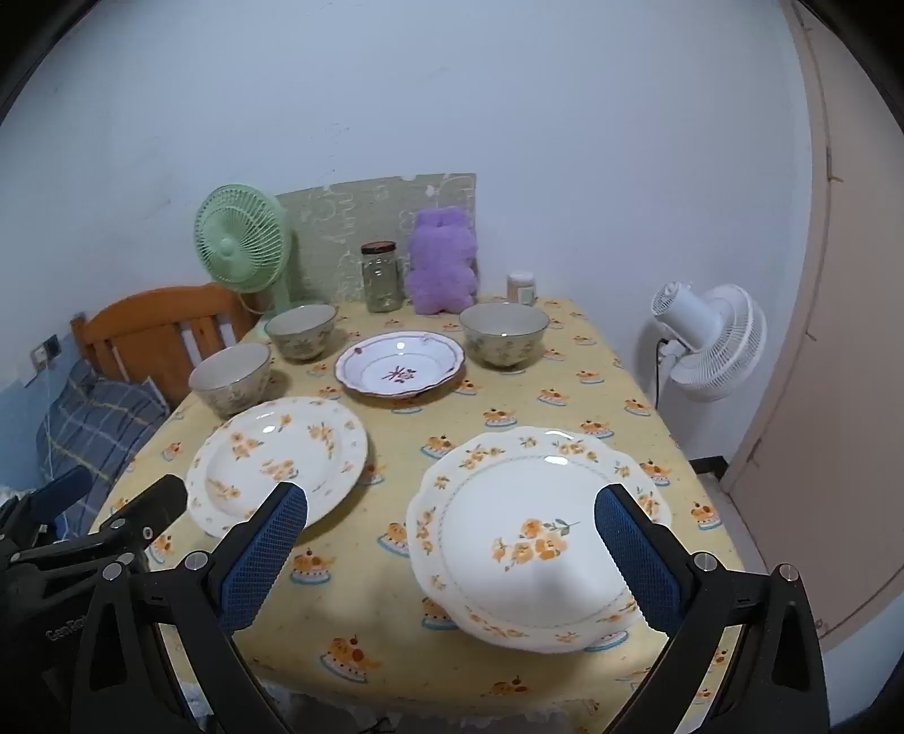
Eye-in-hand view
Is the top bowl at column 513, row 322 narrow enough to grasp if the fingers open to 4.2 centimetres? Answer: no
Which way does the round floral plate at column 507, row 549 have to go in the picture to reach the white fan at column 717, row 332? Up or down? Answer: up
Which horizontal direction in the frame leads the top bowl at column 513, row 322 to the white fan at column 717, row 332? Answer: right
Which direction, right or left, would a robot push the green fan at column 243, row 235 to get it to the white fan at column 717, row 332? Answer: right
